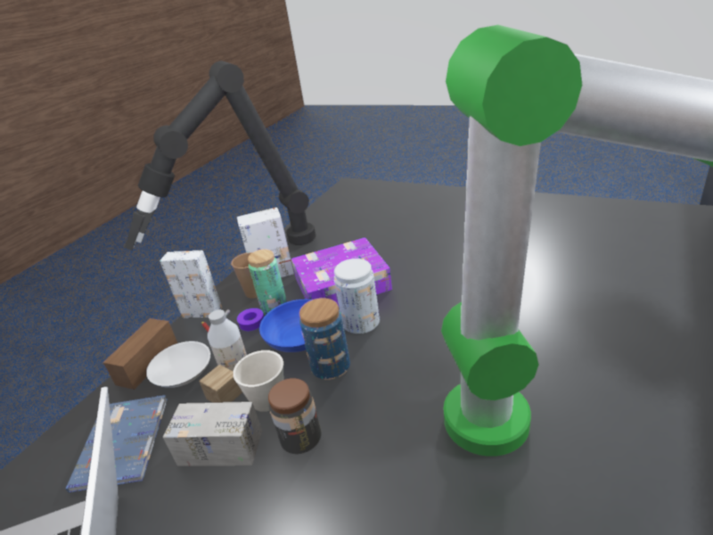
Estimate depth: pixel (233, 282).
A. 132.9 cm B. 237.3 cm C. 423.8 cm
A.

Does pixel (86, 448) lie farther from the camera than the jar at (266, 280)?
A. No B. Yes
A.

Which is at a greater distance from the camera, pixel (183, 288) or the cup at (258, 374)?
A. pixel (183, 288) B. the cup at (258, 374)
A.

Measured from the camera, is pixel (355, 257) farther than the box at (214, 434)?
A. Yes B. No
A.

